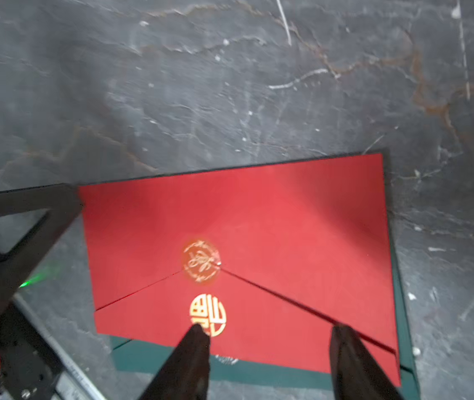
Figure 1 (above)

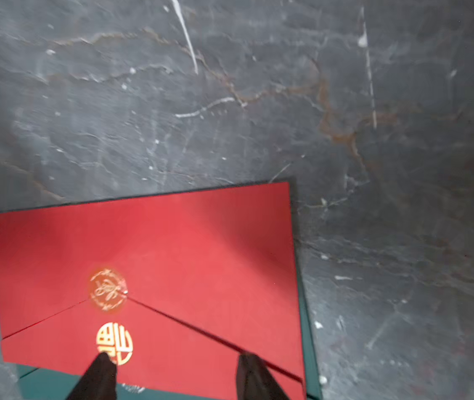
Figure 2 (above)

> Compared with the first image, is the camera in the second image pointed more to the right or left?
right
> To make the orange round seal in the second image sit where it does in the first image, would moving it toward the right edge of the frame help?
yes
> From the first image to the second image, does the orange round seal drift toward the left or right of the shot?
left
